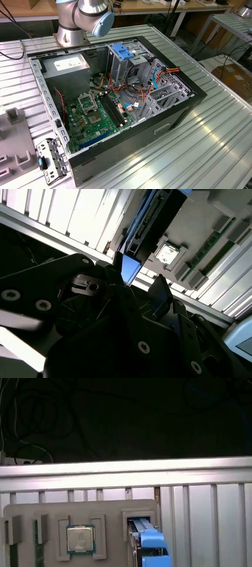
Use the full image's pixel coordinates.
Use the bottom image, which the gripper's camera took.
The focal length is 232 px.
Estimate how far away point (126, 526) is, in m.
0.279
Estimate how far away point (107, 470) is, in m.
0.319
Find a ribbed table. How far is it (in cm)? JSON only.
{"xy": [238, 521], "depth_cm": 32.5}
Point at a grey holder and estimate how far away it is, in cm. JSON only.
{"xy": [51, 521], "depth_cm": 30.6}
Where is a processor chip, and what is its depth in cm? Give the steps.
Location: (80, 539)
Edge pixels: (80, 524), (80, 553)
Apparent size = 553 - 524 = 29 px
Real size ≈ 3.7 cm
Depth = focal length × real size / apparent size = 232 × 3.7 / 29 = 29.6 cm
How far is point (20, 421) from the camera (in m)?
1.141
